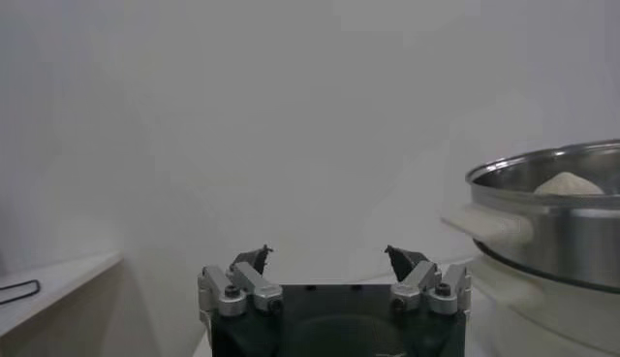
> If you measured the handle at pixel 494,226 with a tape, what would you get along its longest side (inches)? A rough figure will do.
3 in
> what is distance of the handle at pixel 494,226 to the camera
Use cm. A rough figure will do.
28 cm
